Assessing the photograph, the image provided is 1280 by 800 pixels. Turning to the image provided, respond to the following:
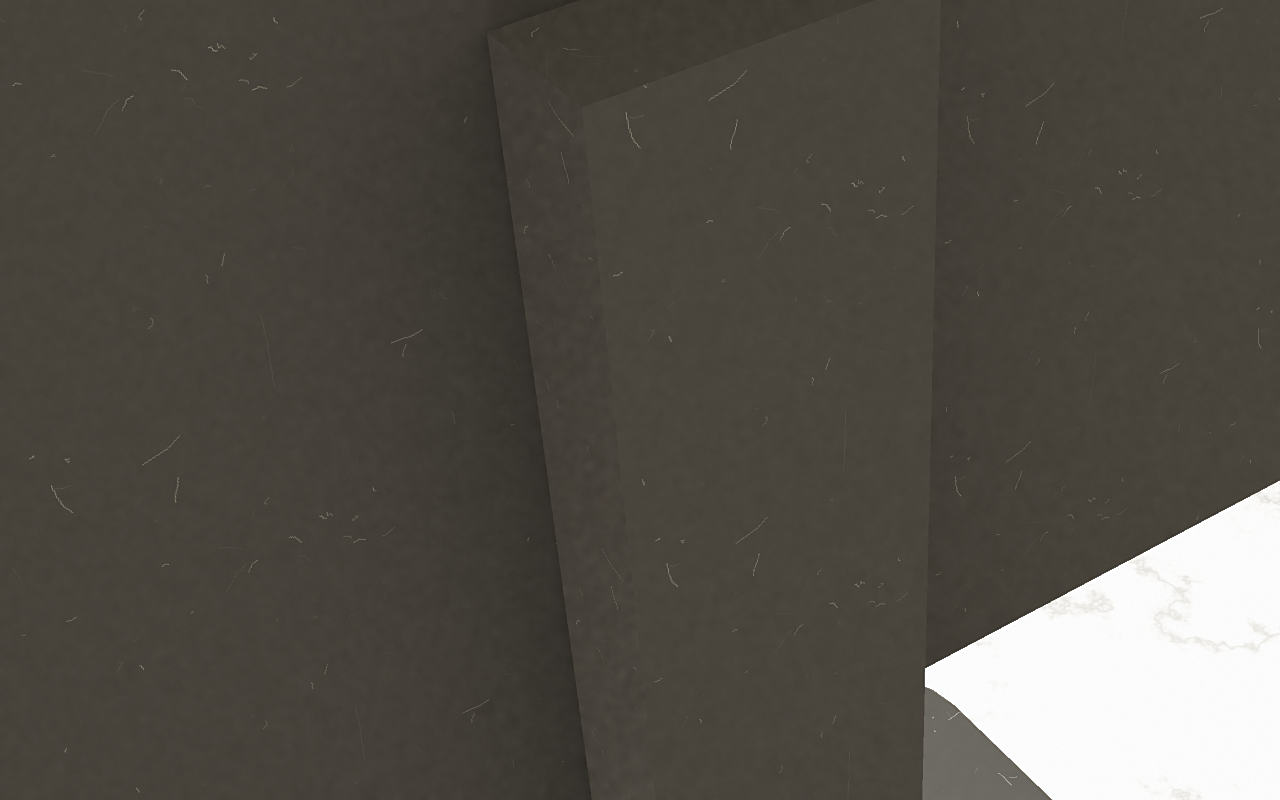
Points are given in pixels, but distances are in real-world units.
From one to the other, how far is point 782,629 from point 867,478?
29mm

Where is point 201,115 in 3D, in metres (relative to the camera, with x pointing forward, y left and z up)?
(0.240, 0.054, 0.035)

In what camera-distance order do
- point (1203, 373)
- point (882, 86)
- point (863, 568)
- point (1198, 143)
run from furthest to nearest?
point (1203, 373) > point (1198, 143) > point (863, 568) > point (882, 86)

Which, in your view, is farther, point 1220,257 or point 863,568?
point 1220,257

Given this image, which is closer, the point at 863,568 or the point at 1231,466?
the point at 863,568

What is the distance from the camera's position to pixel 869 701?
0.334m

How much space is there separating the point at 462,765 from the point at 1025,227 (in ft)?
0.435

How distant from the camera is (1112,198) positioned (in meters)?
0.342

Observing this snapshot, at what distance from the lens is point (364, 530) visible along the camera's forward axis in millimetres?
289

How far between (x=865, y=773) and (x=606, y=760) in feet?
0.157

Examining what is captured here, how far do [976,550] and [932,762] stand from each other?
0.464 feet

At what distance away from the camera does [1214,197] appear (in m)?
0.357

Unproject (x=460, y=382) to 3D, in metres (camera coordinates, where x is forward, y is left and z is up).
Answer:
(0.284, 0.026, 0.003)

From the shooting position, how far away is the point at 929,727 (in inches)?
20.05

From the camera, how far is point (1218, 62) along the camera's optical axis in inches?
13.31

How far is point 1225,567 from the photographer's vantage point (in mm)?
562

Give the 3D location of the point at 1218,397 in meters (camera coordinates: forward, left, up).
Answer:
(0.392, -0.117, 0.001)

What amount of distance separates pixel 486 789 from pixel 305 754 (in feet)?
0.130

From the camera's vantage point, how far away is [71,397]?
0.250 metres

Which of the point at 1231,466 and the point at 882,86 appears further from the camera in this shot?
the point at 1231,466

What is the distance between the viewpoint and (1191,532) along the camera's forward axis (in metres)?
0.574

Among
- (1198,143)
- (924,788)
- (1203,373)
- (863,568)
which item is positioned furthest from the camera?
(924,788)

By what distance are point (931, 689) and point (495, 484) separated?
25.3 cm
